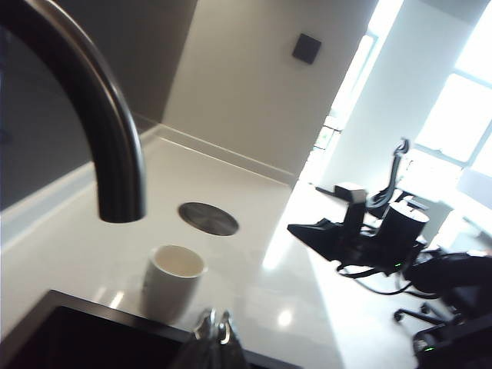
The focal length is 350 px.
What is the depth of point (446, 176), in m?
3.986
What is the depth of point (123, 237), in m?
0.692
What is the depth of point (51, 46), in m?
0.143
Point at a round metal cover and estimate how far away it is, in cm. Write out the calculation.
Position in the image: (208, 218)
Opposite edges: (177, 208), (238, 229)
Apparent span = sqrt((238 - 177)**2 + (229 - 208)**2) = 65 px
Physical span ~ 16.5 cm
Distance from the camera = focal length * physical span / apparent span = 350 * 16.5 / 65 = 88.8 cm
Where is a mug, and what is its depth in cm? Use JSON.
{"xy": [173, 280], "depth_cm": 49.6}
